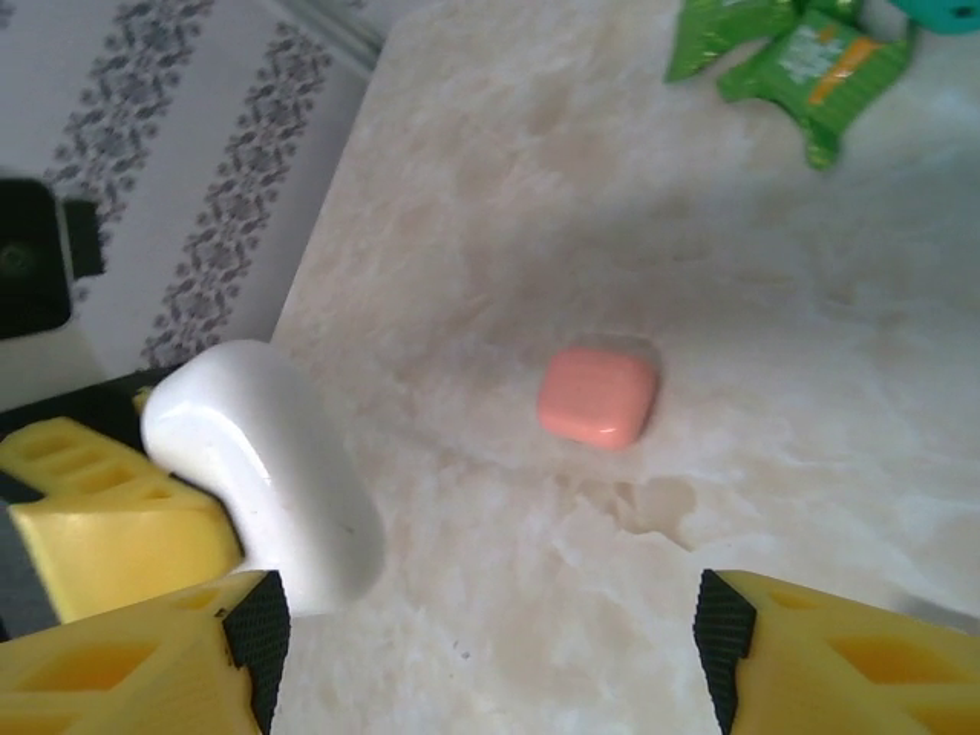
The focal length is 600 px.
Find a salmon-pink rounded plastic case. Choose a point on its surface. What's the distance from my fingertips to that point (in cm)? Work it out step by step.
Where the fingertips would meet: pixel (494, 601), depth ≈ 9.3 cm
Salmon-pink rounded plastic case: pixel (597, 395), depth ≈ 26.7 cm
Forward = object depth - fingertip depth = 26.7 - 9.3 = 17.4 cm
Right of the fingertips ≈ 4.7 cm
Down from the fingertips ≈ -2.6 cm
Distance = √(forward² + right² + down²) = √(17.4² + 4.7² + (-2.6)²) = 18.2 cm
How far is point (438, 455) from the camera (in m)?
0.372
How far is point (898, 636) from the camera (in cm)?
6.9
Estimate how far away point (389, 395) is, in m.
0.435
